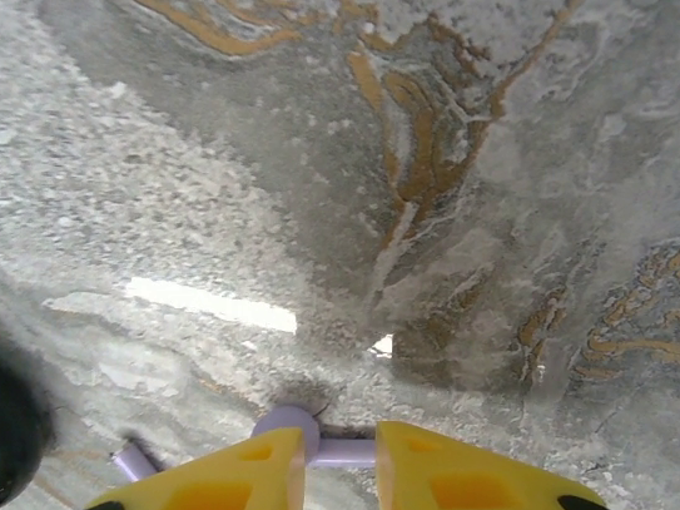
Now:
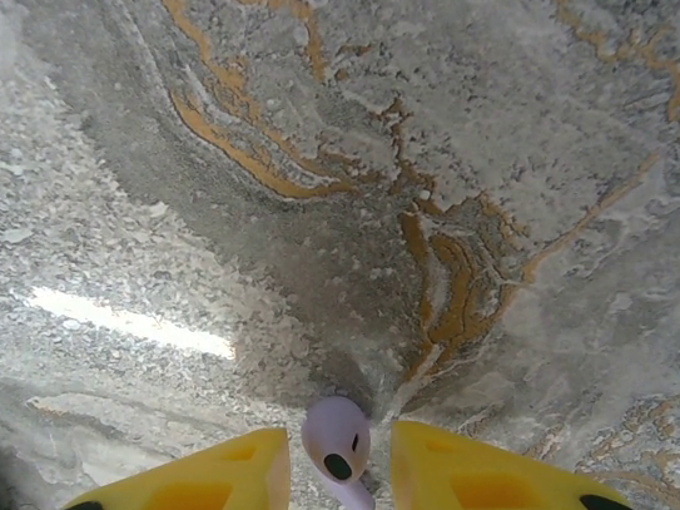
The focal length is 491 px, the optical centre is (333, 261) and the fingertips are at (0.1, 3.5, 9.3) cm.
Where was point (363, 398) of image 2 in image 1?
[342, 272]
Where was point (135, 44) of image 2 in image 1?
out of view
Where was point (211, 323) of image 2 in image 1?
[184, 205]
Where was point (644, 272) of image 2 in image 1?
[636, 84]
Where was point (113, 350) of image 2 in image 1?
[104, 243]
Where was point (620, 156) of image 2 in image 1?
out of view
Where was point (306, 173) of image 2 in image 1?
[246, 25]
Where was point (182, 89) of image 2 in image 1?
out of view
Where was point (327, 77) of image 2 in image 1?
out of view
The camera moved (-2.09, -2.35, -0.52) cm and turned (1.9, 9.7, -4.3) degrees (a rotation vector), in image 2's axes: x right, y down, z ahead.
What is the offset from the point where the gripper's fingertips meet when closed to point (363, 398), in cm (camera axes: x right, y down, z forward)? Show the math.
In image 1: (342, 272)
Lens distortion: small
Without the rotation = (342, 272) rotated by (-1.9, -9.7, 4.3) degrees = (257, 286)
Parallax in y = 286 − 398 = -112 px
Pixels from centre = 286 − 261 = 25 px
Depth = (focal length × move down − pixels from centre × move ahead) ÷ parallax = (491 × (-2.35) − 25 × (-0.52)) ÷ (-112) = (-1153.85 − (-13)) ÷ (-112) = -1140.85 ÷ (-112) = 10.2 cm
Right of the camera = (x − centre x) × depth ÷ focal length = (363 − 333) × 10.2 ÷ 491 = 0.6 cm
Down from the camera = (y − centre y) × depth ÷ focal length = (398 − 261) × 10.2 ÷ 491 = 2.8 cm
Offset = (right, down, depth) − fingertips = (0.6, 2.8, 10.2) − (0.1, 3.5, 9.3) = (0.5, -0.7, 0.9) cm
Between the fingers? maybe
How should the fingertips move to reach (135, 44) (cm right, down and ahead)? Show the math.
In image 1: out of view, so can't triangulate
Estimated depth ≈ 8.0 cm
Right of the camera = (x − centre x) × depth ÷ focal length = (135 − 333) × 8.0 ÷ 491 = -3.2 cm
Down from the camera = (y − centre y) × depth ÷ focal length = (44 − 261) × 8.0 ÷ 491 = -3.5 cm
Offset = (right, down, depth) − fingertips = (-3.2, -3.5, 8.0) − (0.1, 3.5, 9.3) = (-3.3, -7.0, -1.3) cm
Between the fingers? no
